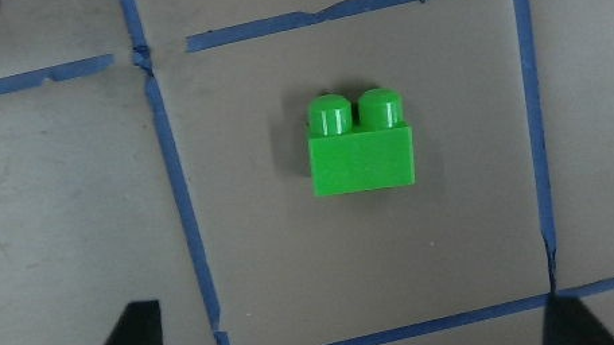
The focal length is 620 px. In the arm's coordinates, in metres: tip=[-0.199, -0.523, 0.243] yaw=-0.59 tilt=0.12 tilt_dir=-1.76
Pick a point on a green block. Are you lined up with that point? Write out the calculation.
Green block: at (364, 151)
Going straight down, the gripper lands at: (306, 110)
Gap right in the image ≈ 0.034 m
Gap up in the image ≈ -0.024 m
Image right, in the arm's axes = (cos(yaw), sin(yaw)) = (cos(-0.59), sin(-0.59)) = (0.831, -0.556)
Image up, in the arm's axes = (-sin(yaw), cos(yaw)) = (0.556, 0.831)
Move = gap right * image right + gap up * image up = 0.034 * (0.831, -0.556) + (-0.024) * (0.556, 0.831) = (0.015, -0.039) m
New position = tip + move = (-0.199, -0.523) + (0.015, -0.039) = (-0.184, -0.562) m
Distance to move = sqrt(0.015^2 + (-0.039)^2) = 0.042 m
Lined up (within 0.02 m)? 0.042 >= 0.02, so no
